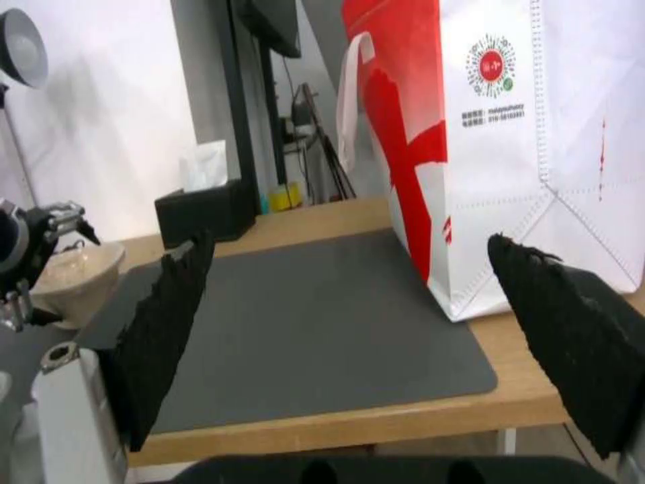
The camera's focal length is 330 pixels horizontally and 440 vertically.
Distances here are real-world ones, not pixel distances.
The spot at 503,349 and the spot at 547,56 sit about 21.7 centimeters from each other.
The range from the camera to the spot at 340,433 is 29.7 centimeters.
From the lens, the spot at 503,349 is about 32.8 centimeters away.
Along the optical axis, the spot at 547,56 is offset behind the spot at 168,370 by 21.6 centimeters.
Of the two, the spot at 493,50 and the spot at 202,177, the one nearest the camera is the spot at 493,50.
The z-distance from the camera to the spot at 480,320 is 36.4 centimeters.
